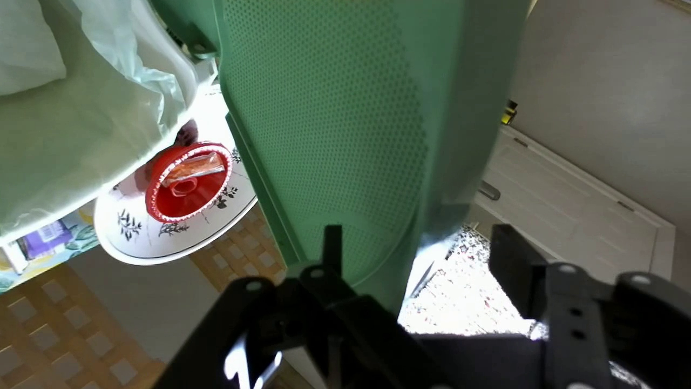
The straight-line distance between the white bowl located at (135, 238) and the red dish located at (183, 202) is 86mm.
A straight line from pixel (565, 60) to pixel (467, 371) would be 3012mm long.
The red dish located at (183, 202) appears at a camera distance of 624mm.
Of pixel (661, 89) and the white bowl located at (135, 238), the one in front from the camera's view is the white bowl located at (135, 238).
From where the picture was taken, pixel (528, 222) is about 2361mm away.
The distance from the camera to pixel (58, 148) is 272mm.
